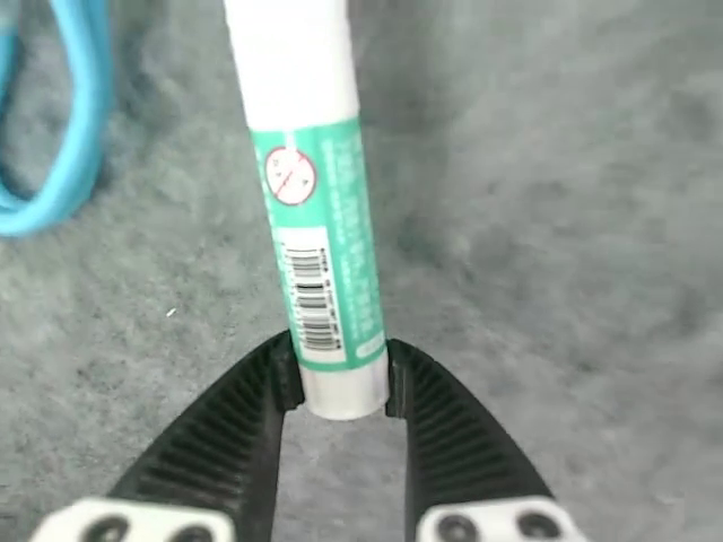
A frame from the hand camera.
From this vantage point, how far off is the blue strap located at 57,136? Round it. about 0.13 metres
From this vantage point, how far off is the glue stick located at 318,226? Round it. about 0.10 metres
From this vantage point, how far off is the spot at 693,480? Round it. about 0.17 metres
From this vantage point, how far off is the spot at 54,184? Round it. about 0.12 metres
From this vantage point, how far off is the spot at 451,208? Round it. about 0.13 metres
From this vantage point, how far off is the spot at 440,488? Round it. about 0.08 metres
